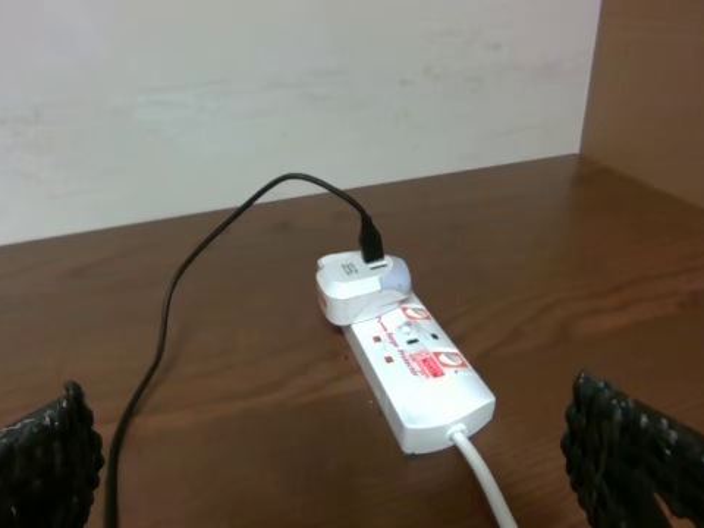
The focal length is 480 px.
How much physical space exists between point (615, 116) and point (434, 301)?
1.452ft

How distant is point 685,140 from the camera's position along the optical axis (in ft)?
1.886

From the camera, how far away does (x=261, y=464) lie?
0.280 meters

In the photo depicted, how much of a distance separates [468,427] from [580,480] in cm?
20.4

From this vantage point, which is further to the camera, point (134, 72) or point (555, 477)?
point (134, 72)

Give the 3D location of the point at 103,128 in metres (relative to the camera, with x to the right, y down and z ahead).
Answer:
(-0.283, -0.155, 0.521)

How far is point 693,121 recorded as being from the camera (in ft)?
1.847

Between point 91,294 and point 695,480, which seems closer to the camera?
point 695,480

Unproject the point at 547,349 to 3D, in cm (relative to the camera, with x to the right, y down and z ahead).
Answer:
(14.3, 6.3, 35.9)

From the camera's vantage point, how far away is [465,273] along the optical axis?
1.488 feet

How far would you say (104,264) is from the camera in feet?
1.643

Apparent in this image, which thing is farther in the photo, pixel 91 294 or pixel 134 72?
pixel 134 72

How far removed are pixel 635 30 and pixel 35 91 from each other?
0.707 meters

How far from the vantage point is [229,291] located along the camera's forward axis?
445 millimetres

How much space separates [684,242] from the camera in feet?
1.612

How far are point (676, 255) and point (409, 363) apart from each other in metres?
0.320

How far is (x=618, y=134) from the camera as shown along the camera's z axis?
2.189 feet

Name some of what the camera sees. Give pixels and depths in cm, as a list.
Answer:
- wooden side wall [693,101]: 55.9 cm
